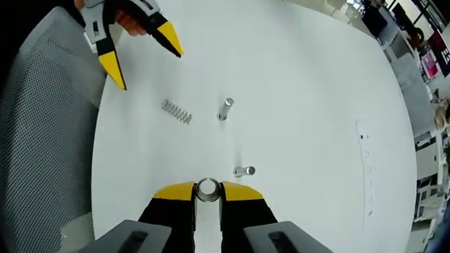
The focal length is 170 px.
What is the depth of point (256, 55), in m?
0.345
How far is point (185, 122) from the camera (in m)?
0.273
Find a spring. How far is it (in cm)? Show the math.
Position in the image: (171, 107)
Edge pixels: (162, 103), (190, 120)
Size in pixels = √((190 − 162)² + (120 − 103)²) = 33 px
Real size ≈ 5.6 cm
Distance from the camera = focal length × real size / size in pixels = 170 × 5.6 / 33 = 28.8 cm
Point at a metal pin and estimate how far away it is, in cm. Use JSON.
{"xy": [229, 103], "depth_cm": 22.9}
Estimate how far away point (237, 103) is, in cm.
29.4
